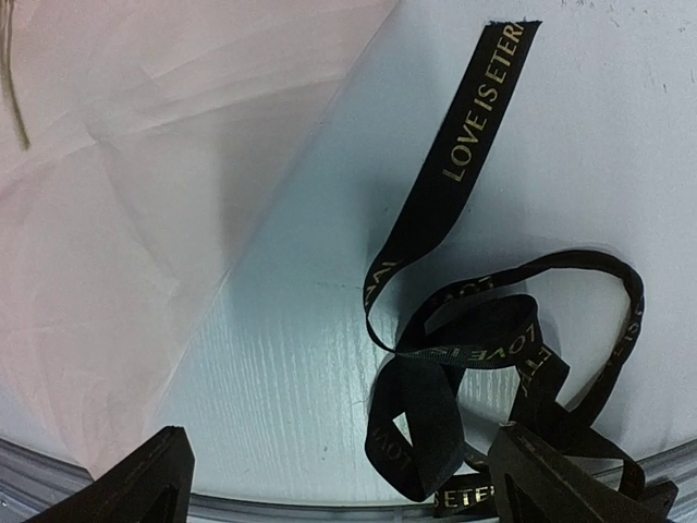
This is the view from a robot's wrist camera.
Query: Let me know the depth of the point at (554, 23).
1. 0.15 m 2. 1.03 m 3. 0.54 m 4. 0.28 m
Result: 1. 0.15 m
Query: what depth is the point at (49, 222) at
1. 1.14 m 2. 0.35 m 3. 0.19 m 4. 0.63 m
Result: 3. 0.19 m
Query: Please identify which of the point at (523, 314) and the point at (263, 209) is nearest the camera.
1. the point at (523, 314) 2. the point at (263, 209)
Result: 1. the point at (523, 314)
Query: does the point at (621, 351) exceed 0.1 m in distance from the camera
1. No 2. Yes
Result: 2. Yes
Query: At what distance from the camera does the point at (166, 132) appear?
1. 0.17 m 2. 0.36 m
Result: 1. 0.17 m
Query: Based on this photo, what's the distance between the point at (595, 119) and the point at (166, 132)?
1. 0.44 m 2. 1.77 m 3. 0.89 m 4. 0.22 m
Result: 4. 0.22 m
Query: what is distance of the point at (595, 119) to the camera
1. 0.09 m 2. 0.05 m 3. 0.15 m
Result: 3. 0.15 m
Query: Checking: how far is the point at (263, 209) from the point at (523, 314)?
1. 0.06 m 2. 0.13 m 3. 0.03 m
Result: 2. 0.13 m
